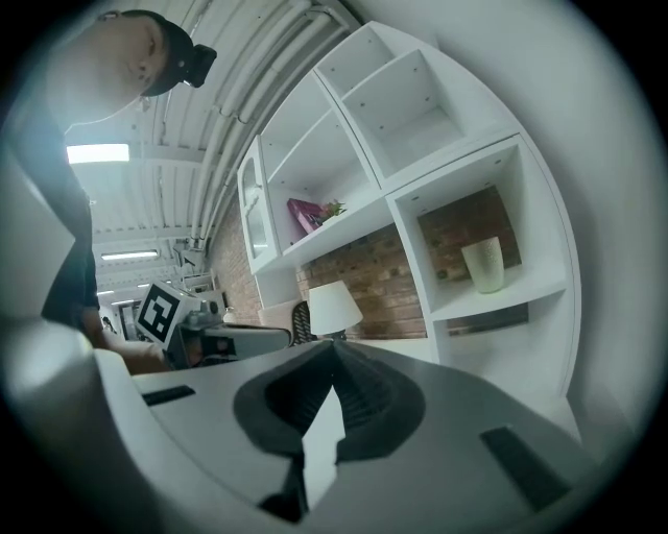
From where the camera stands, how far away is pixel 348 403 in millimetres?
84

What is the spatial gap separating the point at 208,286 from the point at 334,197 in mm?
3563

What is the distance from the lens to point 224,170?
128.2cm

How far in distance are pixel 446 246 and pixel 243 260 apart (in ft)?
5.859

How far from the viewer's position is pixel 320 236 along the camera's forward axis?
45.0cm

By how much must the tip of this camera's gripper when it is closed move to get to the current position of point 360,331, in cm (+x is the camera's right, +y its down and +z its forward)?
(13.5, 27.7, 63.1)

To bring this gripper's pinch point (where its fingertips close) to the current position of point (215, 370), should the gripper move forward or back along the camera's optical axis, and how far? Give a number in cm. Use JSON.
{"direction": "back", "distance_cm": 5.4}

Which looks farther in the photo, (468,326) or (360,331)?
(360,331)

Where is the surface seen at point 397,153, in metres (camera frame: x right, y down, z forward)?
(0.218, -0.387, 0.464)

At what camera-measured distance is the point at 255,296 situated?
150.7 centimetres

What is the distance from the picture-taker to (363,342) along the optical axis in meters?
0.645

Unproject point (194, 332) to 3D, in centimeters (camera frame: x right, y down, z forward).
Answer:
(-15.0, 7.3, 12.9)

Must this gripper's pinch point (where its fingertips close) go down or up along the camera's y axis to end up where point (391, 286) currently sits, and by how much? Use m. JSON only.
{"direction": "down", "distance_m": 0.037}

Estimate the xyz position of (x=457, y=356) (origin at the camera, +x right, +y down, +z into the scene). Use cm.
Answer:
(39.5, 29.5, 38.8)

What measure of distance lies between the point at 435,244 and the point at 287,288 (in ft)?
2.390

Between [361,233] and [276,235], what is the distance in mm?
312

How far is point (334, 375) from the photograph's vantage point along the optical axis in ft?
0.331

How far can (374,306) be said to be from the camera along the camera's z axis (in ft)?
2.235

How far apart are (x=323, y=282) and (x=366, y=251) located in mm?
315

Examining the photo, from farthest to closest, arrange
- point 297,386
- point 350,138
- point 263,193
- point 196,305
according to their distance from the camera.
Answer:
point 263,193 → point 350,138 → point 196,305 → point 297,386

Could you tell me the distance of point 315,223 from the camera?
1.922ft

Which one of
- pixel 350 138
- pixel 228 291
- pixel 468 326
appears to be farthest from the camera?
pixel 228 291

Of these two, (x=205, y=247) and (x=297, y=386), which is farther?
(x=205, y=247)

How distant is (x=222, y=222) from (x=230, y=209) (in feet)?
1.416

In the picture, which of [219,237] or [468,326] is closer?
[468,326]

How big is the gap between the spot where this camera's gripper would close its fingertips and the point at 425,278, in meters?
0.272

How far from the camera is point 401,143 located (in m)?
0.448
